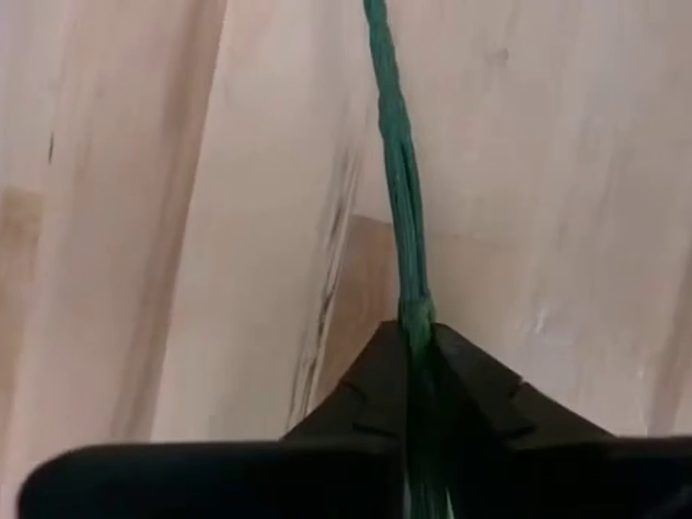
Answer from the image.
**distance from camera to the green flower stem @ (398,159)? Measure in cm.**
11.5 centimeters

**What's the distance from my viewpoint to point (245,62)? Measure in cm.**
12.3 centimeters

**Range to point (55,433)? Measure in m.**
0.140 meters

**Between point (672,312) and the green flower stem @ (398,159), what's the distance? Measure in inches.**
2.9 inches

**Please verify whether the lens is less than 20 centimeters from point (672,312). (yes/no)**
yes

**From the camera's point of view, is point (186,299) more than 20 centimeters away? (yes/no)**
no

